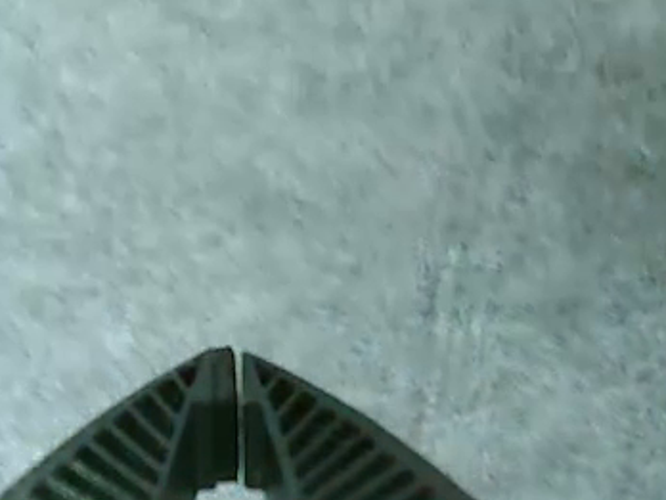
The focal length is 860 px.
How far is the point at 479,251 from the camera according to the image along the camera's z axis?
29.5 cm

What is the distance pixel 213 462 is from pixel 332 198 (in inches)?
7.44

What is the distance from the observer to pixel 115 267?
31.7 centimetres

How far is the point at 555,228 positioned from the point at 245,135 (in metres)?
0.113

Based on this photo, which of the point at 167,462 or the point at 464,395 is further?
the point at 464,395

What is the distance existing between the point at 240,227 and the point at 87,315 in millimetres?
67

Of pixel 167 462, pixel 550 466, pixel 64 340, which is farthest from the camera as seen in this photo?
pixel 64 340

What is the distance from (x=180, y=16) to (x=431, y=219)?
12.1 centimetres

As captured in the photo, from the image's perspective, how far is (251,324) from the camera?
1.006 feet

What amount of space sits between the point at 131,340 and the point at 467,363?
4.76 inches

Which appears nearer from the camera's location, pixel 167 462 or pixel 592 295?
pixel 167 462

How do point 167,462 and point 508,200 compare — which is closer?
point 167,462

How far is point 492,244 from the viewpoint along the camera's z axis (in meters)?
0.294

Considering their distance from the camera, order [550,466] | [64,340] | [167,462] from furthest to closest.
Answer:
[64,340] > [550,466] > [167,462]

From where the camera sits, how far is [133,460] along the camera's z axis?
4.18 inches

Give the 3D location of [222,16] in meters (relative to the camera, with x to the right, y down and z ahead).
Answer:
(-0.041, -0.087, 0.317)

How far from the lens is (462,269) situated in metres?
0.295

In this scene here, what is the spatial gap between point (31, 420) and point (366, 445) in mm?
242

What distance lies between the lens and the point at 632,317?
28.5cm

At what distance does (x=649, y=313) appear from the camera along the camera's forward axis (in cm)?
28.5

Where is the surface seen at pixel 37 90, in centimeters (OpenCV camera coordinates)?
(-11.4, -6.1, 32.8)

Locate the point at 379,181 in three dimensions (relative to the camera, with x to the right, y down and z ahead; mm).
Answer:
(16, -24, 302)

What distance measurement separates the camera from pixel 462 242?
29.6 cm
